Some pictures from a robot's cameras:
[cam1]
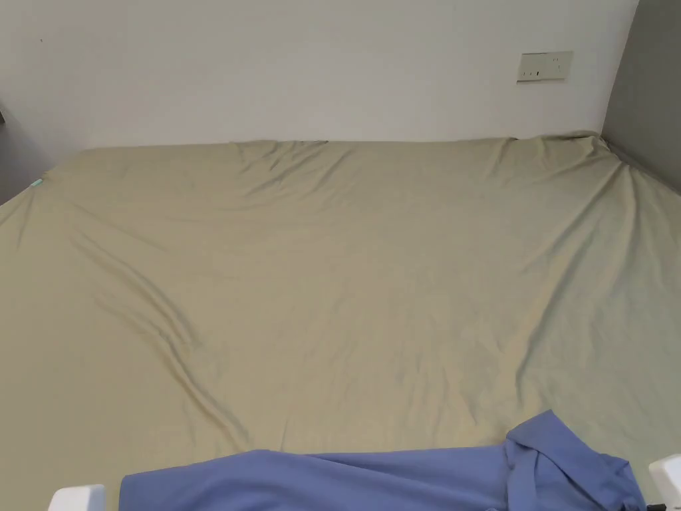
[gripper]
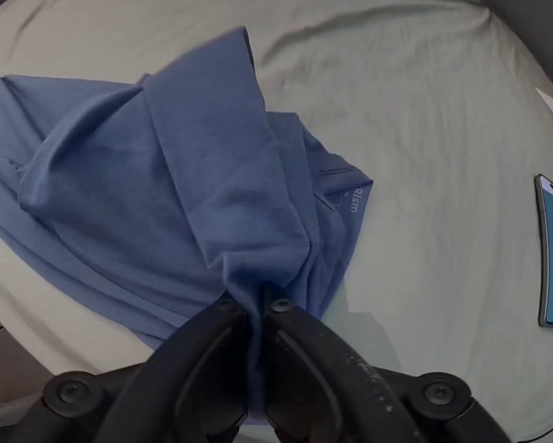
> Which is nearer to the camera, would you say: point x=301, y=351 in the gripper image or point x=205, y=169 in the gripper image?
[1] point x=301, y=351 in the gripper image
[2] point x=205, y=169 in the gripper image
[1]
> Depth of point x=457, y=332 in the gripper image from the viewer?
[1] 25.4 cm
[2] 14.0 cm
[2]
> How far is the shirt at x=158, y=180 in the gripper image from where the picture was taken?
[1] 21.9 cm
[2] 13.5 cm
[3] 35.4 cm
[2]
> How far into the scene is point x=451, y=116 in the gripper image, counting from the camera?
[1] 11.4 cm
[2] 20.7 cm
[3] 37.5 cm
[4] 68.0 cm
[2]
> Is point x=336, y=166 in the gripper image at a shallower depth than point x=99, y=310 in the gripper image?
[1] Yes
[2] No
[2]
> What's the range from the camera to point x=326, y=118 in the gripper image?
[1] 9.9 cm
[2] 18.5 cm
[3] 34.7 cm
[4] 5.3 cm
[2]
